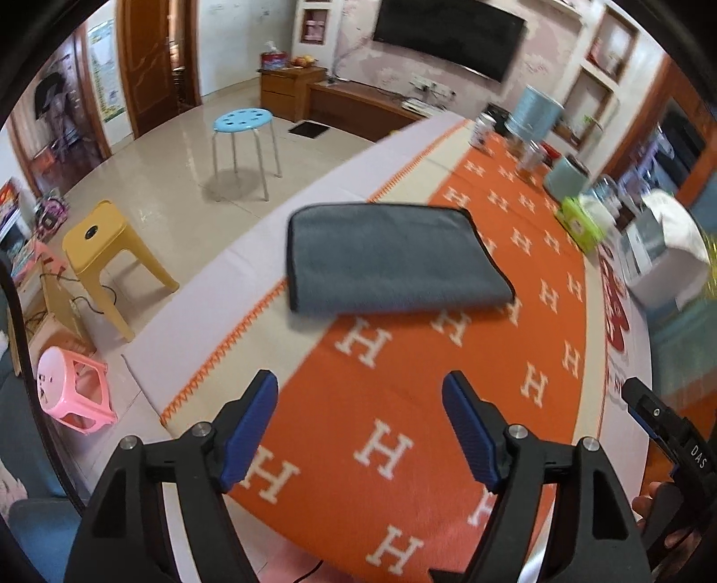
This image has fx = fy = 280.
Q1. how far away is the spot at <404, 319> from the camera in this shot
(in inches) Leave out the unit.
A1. 12.5

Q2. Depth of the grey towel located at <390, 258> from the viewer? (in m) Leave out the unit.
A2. 0.343

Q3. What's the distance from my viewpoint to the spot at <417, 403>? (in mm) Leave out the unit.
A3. 270

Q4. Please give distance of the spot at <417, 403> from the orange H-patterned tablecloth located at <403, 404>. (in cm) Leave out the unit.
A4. 1.5

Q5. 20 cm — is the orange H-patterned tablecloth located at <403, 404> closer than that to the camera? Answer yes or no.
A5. No.

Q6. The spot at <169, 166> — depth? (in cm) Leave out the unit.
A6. 154.0

